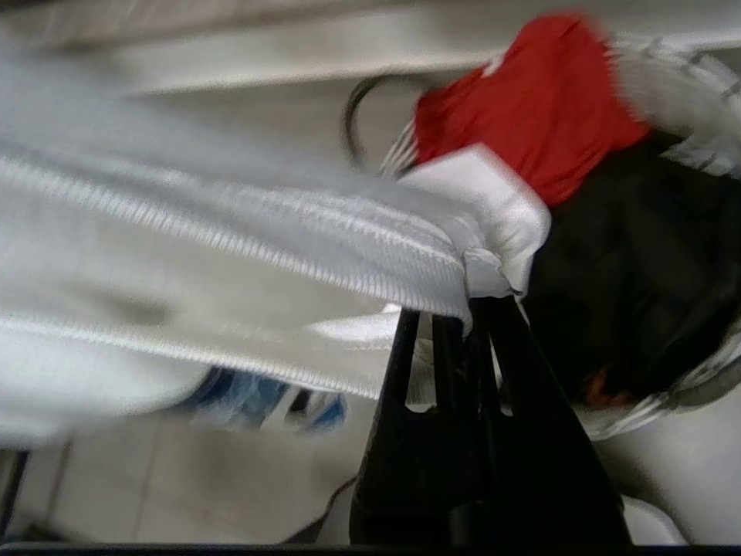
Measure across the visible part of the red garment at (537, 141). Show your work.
Actual size ≈ 13.0 cm
Edge pixels: (491, 74), (573, 193)
Size in pixels = √((573 - 491)² + (193 - 74)²) = 145 px
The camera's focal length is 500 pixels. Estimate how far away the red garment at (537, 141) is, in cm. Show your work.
Distance = focal length × actual size / size in pixels = 500 × 13.0 / 145 = 44.8 cm
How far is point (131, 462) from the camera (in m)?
1.052
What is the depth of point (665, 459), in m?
0.564
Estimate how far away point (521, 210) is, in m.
0.407
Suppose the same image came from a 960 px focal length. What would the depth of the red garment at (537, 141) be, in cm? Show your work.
Distance = focal length × actual size / size in pixels = 960 × 13.0 / 145 = 86.1 cm
